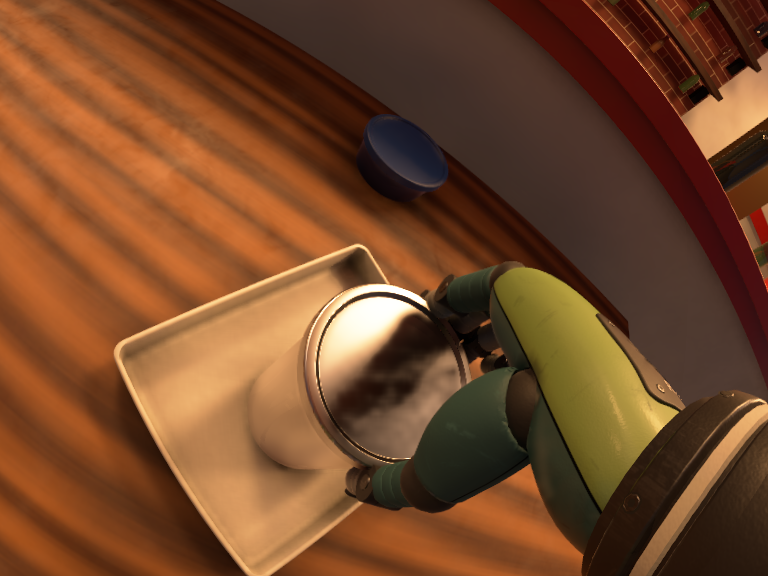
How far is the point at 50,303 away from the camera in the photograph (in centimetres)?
19.9

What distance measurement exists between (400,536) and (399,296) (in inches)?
8.20

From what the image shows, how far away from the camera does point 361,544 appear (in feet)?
0.810

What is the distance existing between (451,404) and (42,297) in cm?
27.5

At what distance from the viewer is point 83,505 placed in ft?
0.531

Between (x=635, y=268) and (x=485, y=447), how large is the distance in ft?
2.587

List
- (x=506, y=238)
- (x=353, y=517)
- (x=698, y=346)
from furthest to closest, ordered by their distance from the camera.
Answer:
(x=698, y=346) → (x=506, y=238) → (x=353, y=517)

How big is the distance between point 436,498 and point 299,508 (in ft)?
0.563

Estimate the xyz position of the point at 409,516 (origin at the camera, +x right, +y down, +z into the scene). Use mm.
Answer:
(21, 186, 277)

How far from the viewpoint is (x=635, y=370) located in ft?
0.255

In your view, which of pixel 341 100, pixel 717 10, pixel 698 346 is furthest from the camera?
pixel 717 10

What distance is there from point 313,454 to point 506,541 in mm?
263

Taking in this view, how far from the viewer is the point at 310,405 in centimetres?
14.3

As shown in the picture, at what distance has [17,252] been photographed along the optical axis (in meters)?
0.193

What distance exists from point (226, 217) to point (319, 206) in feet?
0.309

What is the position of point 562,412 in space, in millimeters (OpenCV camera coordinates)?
(39, 27, 76)

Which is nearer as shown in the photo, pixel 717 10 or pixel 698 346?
pixel 698 346

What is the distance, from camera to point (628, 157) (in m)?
0.536

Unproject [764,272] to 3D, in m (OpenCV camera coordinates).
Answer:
(4.219, -0.172, 2.806)

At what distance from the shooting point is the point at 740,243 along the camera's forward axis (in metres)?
0.453

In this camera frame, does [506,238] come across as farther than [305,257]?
Yes

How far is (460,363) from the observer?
193mm

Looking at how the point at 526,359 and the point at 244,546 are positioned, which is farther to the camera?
the point at 244,546
